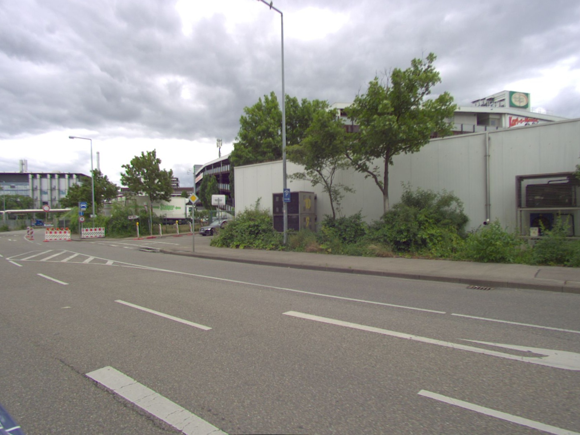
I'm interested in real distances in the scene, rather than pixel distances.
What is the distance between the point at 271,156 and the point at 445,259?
53.1ft

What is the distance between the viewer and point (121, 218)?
117 feet

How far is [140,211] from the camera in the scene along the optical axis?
37488 millimetres

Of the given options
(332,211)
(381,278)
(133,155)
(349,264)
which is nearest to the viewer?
(381,278)

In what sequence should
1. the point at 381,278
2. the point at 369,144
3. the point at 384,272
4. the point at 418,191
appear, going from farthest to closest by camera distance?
the point at 418,191, the point at 369,144, the point at 384,272, the point at 381,278

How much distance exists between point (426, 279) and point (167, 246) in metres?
17.1

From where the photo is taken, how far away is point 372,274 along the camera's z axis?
10.6 metres

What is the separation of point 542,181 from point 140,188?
1374 inches

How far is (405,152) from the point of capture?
16437mm

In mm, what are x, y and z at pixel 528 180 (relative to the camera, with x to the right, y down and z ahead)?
(8756, -1327, 13800)

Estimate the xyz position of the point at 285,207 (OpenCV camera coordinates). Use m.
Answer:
(-0.23, -0.47, 17.20)

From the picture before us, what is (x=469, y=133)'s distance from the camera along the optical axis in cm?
1494

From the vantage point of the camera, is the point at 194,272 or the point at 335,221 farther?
the point at 335,221

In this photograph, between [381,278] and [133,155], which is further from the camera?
[133,155]

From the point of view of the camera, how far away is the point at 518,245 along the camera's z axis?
13090 mm

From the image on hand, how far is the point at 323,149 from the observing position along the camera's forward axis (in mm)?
14261

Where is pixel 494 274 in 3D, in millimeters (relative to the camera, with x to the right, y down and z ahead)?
(5033, 1368, 9221)

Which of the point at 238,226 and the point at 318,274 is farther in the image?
the point at 238,226

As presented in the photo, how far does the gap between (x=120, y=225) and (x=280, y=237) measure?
24039mm

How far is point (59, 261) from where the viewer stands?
14.3 metres

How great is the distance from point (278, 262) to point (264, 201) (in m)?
8.78

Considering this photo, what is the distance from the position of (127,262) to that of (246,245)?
6.59m

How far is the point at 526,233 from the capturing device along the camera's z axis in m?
12.0
